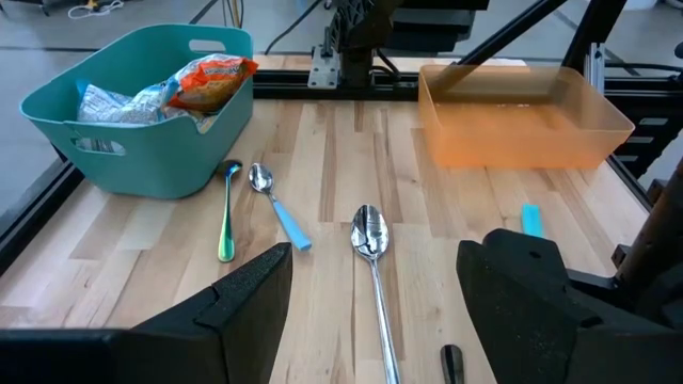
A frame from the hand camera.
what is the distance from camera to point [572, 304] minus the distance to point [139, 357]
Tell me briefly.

Point [572, 304] is farther by 2.7 cm.

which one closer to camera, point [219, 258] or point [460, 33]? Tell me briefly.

Point [219, 258] is the nearer one.

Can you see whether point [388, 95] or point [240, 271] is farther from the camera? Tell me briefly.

Point [388, 95], I'd say.

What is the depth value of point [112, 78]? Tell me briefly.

It's about 47.3 cm away.

